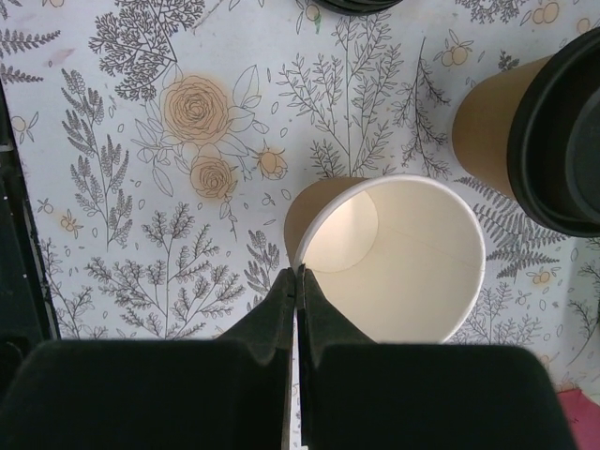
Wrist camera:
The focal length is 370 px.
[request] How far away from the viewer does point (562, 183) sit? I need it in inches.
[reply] 5.7 in
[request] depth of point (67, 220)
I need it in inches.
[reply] 9.3 in
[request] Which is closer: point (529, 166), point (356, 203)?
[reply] Point (529, 166)
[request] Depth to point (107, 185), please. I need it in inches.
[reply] 9.1 in
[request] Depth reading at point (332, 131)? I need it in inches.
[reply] 9.2 in
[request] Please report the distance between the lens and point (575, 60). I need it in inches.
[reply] 5.5 in
